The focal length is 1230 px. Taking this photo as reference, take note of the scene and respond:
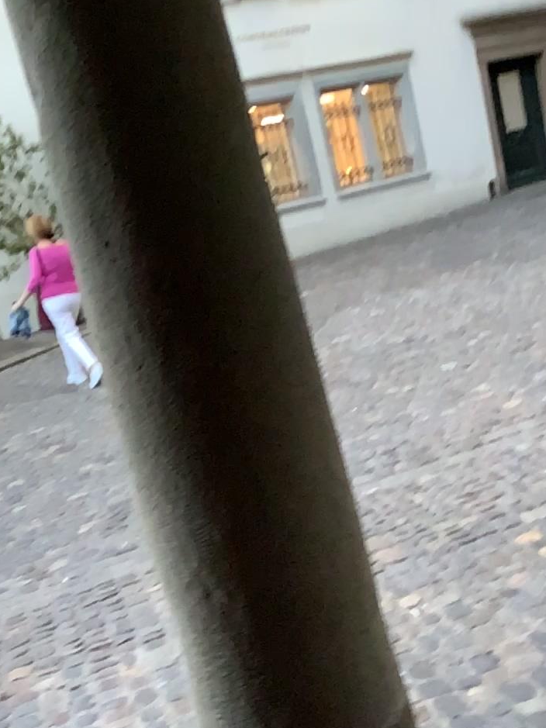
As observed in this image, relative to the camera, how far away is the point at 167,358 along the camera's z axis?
6.73 feet

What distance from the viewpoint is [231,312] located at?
2.03 metres

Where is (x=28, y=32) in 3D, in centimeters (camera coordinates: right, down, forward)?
(-39, -52, 205)

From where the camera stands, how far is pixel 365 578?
7.16 feet

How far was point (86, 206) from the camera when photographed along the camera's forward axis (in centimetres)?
204

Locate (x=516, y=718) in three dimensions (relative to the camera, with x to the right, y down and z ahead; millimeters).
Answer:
(603, 879, 2959)

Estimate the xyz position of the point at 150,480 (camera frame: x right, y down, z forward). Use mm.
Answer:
(-210, 201, 2130)

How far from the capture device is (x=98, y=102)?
200cm

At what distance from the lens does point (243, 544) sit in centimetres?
208

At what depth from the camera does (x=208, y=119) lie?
204 centimetres

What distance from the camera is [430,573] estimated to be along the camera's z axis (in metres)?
4.21

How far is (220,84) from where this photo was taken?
81.5 inches
